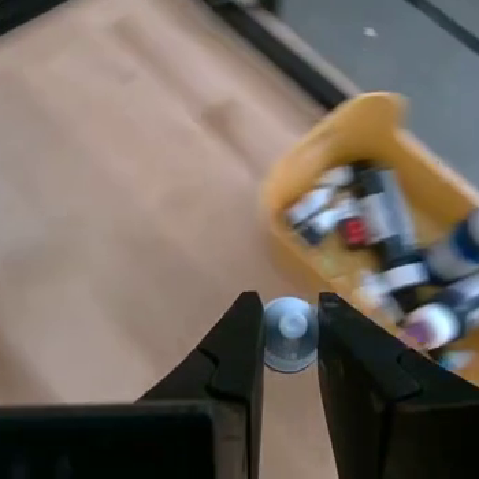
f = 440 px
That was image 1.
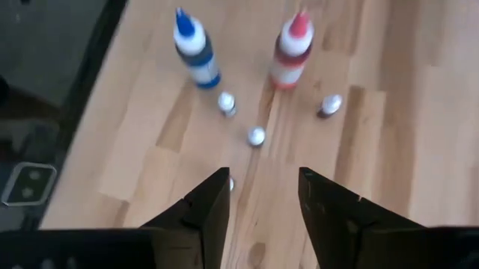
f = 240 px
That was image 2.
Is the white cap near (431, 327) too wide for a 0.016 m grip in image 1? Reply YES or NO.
YES
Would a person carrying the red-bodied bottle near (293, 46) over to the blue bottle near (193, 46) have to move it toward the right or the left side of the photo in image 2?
Left
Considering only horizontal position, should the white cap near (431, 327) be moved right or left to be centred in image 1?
Left
